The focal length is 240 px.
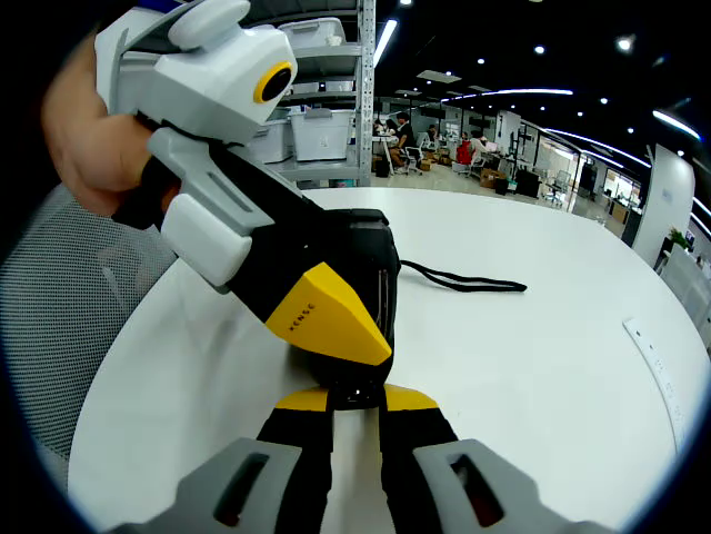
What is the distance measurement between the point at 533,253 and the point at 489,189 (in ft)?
14.274

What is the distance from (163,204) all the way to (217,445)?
4.81 inches

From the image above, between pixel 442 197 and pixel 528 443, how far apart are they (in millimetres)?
456

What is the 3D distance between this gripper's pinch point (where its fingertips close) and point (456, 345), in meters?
0.070

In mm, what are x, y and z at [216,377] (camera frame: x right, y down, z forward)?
(-94, 66, 123)

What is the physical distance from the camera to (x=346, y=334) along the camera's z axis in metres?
0.092

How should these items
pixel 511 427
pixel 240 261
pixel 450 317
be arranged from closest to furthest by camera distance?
pixel 240 261
pixel 511 427
pixel 450 317

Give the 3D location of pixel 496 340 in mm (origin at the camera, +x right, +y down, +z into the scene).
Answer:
(103, 49, 153)

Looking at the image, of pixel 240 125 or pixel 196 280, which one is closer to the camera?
pixel 240 125

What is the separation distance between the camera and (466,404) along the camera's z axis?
11.4cm

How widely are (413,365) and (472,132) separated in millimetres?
6680

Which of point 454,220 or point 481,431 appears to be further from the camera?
point 454,220

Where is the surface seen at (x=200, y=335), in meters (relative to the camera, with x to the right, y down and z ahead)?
(-0.125, 0.046, 0.150)

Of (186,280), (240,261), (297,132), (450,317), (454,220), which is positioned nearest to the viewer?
(240,261)

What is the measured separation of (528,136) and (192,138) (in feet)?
22.248

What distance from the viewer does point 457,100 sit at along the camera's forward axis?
460.7 cm

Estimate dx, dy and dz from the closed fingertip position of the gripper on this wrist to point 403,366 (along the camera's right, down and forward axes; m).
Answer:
(0.024, -0.005, 0.014)

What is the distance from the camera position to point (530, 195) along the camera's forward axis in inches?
144.74

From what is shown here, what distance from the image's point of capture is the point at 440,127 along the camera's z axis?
5013 millimetres

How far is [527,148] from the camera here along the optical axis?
4100mm

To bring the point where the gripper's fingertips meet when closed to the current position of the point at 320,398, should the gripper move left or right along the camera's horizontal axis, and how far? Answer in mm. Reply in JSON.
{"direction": "left", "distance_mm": 20}

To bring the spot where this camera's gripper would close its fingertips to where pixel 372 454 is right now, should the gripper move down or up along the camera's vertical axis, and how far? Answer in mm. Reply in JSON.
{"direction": "down", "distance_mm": 27}

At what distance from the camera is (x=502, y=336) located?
0.155 m

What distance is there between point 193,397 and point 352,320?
0.120 m

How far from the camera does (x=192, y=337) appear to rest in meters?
0.147

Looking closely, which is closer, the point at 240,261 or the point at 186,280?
the point at 240,261

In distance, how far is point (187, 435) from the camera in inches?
3.37
